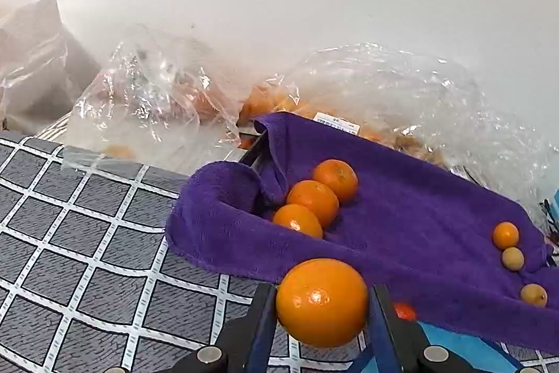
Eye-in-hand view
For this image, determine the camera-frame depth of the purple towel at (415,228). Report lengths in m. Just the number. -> 0.296
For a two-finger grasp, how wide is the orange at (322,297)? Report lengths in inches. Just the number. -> 1.2
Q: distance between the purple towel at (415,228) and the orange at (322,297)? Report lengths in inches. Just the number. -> 8.4
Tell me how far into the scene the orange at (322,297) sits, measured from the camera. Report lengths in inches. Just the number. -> 4.0
